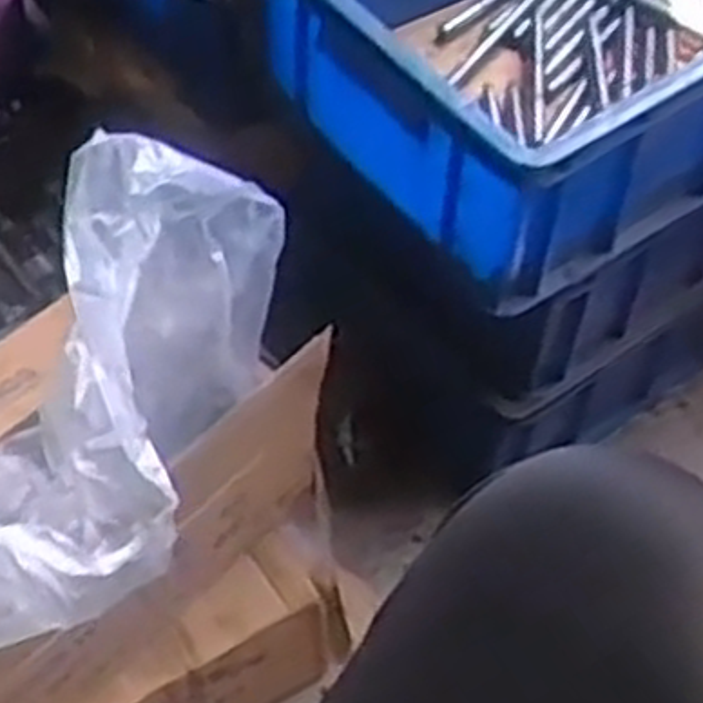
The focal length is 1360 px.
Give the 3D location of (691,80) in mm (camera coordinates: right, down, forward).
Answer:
(215, -171, 853)

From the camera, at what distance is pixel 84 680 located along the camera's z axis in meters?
0.864

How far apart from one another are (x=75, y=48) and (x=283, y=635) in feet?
1.683

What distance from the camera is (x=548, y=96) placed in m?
1.023

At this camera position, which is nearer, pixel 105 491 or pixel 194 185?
pixel 105 491

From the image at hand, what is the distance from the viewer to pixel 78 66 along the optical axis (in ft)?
3.678

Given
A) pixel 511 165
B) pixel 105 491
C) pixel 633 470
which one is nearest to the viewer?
pixel 633 470

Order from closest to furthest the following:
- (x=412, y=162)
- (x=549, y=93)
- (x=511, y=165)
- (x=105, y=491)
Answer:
(x=105, y=491)
(x=511, y=165)
(x=412, y=162)
(x=549, y=93)

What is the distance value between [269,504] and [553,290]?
0.248m

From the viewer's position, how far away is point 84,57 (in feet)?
3.657

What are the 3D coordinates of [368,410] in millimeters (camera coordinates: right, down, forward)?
(14, 47, 1095)

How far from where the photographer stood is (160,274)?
32.81 inches

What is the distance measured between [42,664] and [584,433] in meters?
0.539

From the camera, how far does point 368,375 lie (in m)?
1.091

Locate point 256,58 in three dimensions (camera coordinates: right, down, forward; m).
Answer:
(-0.071, -0.219, 1.005)

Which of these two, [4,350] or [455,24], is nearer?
[4,350]

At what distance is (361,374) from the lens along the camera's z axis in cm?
109.3

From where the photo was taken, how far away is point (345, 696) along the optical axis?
55.8 cm

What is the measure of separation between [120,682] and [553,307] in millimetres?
391

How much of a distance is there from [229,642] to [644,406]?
0.475 meters

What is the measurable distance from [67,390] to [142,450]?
0.068 m

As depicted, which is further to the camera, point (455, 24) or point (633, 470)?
point (455, 24)

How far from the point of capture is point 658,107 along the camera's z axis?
2.855 feet
